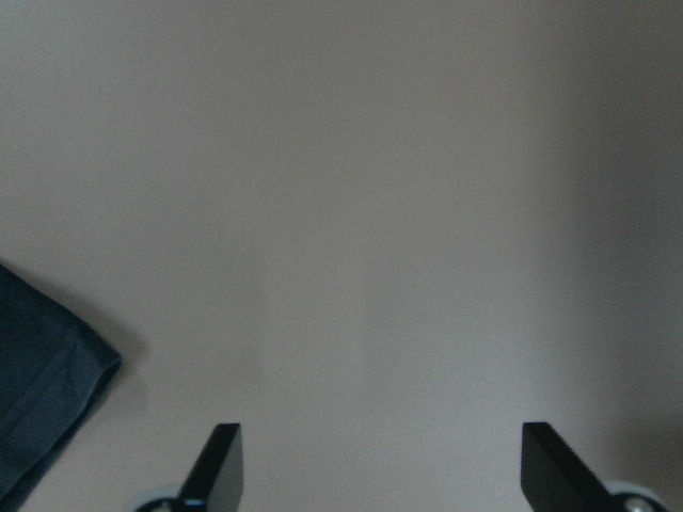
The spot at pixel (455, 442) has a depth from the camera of twenty-four centimetres.
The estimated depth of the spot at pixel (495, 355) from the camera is twenty-four centimetres.
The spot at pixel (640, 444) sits twenty-five centimetres from the camera.
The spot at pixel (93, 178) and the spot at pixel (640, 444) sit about thirty centimetres from each other.
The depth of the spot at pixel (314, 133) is twenty-five centimetres.
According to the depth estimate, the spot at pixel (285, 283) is twenty-four centimetres from the camera.
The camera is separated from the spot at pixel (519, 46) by twenty-seven centimetres.
